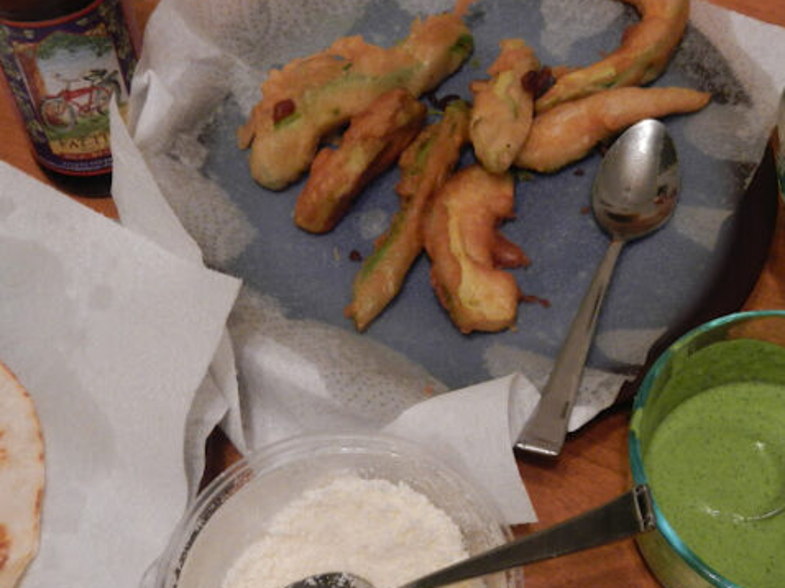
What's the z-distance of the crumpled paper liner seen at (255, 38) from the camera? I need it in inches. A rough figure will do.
Maybe 26 in.
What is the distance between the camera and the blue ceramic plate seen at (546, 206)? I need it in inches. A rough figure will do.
I'd say 24 in.
